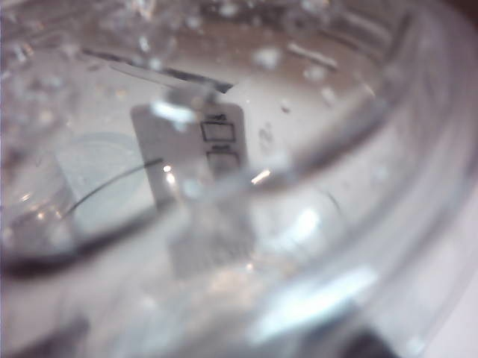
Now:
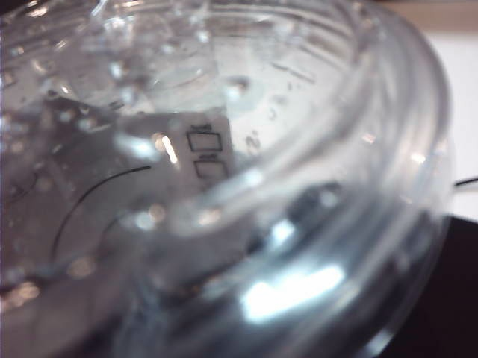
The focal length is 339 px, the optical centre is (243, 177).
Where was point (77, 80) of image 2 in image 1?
out of view
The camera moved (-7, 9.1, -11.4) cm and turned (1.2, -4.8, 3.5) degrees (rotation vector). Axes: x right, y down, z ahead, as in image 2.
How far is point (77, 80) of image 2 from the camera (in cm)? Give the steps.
Same point in image 1: out of view, so can't triangulate
Estimated depth ≈ 36.5 cm
